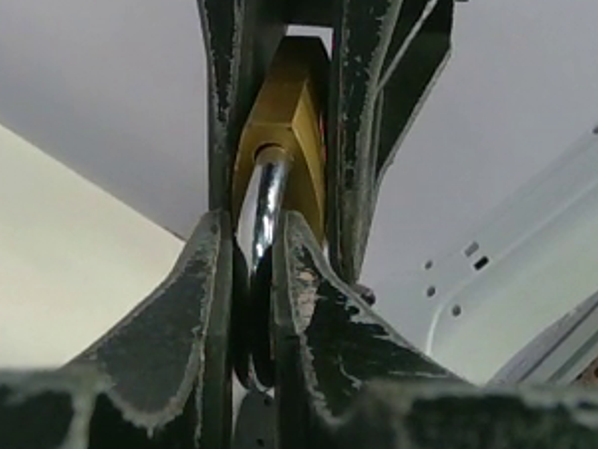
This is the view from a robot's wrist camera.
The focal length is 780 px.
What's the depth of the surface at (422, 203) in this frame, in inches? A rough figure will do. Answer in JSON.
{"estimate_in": 29}

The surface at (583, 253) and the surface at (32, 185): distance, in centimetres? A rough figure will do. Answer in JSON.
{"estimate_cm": 41}

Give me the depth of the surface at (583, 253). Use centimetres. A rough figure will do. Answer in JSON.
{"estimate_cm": 38}

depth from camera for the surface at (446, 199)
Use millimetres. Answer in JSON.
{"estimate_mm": 729}

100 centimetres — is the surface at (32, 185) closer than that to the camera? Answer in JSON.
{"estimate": true}

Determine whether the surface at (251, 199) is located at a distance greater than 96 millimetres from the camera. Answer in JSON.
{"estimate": true}

